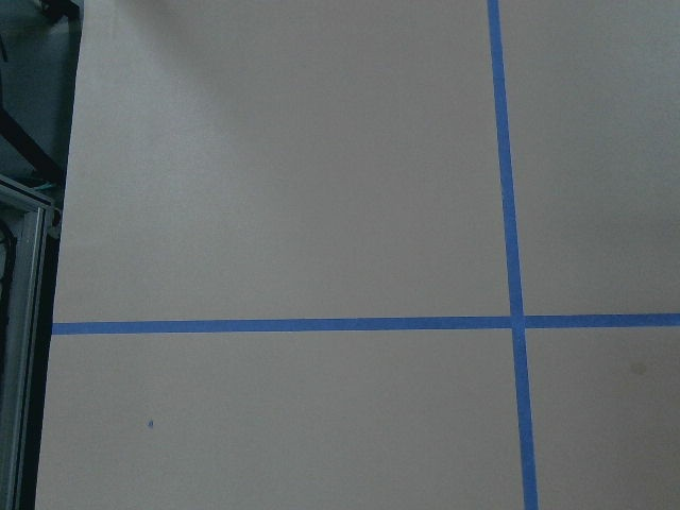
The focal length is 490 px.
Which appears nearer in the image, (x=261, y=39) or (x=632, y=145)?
(x=632, y=145)

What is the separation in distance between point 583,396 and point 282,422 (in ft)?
0.78

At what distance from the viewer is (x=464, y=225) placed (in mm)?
415

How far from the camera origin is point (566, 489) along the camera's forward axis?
369mm

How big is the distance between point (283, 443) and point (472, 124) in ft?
1.02

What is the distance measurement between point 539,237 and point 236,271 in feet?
0.84

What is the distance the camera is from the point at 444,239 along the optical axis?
415 mm

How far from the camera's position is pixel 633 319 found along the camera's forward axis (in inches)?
15.21

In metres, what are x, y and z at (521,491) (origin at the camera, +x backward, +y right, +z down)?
(-0.372, 0.136, 0.176)

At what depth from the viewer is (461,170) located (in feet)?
1.39

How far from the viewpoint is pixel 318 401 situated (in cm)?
40.1

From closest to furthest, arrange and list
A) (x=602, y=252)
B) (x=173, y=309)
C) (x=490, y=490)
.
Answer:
(x=490, y=490)
(x=602, y=252)
(x=173, y=309)

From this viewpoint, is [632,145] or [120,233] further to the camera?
[120,233]

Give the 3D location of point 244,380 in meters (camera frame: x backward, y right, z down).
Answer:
(-0.411, -0.079, 0.102)

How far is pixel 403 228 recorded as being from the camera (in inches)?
16.54

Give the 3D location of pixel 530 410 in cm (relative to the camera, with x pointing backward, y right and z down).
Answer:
(-38.2, 14.7, 11.8)

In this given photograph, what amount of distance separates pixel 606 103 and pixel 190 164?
369 mm

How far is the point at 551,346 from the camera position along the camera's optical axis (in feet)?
1.28

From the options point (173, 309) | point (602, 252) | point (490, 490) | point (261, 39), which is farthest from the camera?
point (261, 39)

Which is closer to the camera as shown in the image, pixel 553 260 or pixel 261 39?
pixel 553 260

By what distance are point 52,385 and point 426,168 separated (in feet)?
1.23

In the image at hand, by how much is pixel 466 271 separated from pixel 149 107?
33.0 centimetres

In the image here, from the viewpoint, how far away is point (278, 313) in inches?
16.45
